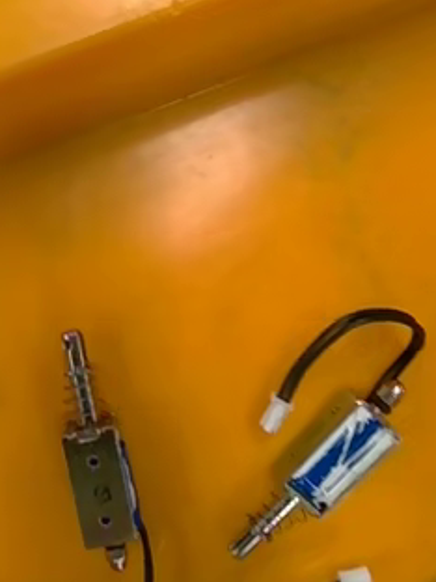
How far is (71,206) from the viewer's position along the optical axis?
0.18 m

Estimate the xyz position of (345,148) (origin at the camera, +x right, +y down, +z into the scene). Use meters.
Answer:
(0.033, -0.036, 0.192)

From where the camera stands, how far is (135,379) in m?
0.19

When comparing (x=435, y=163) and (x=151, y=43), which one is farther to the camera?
(x=435, y=163)

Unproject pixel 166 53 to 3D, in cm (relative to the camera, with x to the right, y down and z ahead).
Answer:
(-1.0, -4.4, 13.9)

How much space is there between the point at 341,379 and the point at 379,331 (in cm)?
1.6

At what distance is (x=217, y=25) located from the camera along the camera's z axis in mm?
135

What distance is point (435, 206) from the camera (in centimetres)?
19.6

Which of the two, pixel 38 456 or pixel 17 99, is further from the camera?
pixel 38 456

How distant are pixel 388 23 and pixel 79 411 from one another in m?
0.13

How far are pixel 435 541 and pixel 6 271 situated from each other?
0.456ft

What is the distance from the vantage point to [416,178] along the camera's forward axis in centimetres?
19.5

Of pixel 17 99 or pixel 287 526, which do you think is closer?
pixel 17 99

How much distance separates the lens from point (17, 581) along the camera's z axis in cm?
19.2

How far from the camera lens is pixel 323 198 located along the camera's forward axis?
193 millimetres

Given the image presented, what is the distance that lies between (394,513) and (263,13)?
0.447 feet

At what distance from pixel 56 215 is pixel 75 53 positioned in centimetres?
7.1

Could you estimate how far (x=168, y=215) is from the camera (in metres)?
0.19

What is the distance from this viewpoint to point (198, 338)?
0.19m

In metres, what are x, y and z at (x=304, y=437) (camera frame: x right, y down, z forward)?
(0.023, 0.040, 0.197)

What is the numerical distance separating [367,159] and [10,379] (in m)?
0.11
